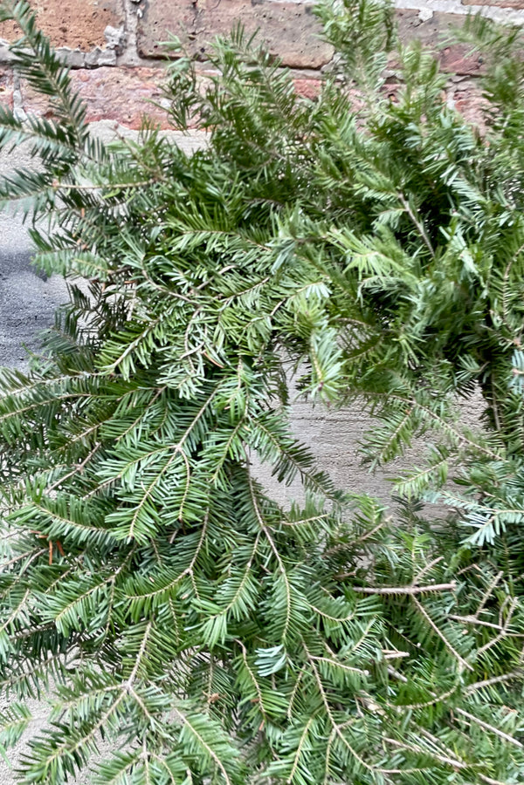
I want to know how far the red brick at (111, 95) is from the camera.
around 72.4 cm
